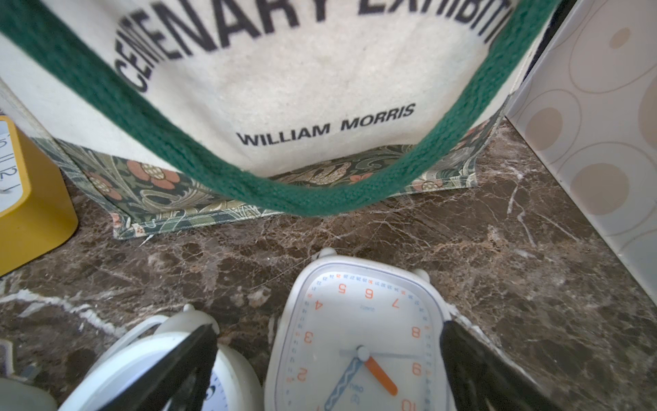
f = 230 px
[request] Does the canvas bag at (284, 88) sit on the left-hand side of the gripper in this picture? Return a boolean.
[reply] true
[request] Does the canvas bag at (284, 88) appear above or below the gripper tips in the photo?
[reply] above
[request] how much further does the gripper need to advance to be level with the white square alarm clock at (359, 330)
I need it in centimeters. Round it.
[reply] 2 centimeters
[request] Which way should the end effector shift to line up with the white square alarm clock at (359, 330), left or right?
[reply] right
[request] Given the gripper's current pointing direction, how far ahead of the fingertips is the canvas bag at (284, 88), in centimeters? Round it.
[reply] 5 centimeters
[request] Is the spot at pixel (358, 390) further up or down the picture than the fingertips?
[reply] down
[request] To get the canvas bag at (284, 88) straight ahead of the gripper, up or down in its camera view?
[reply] up
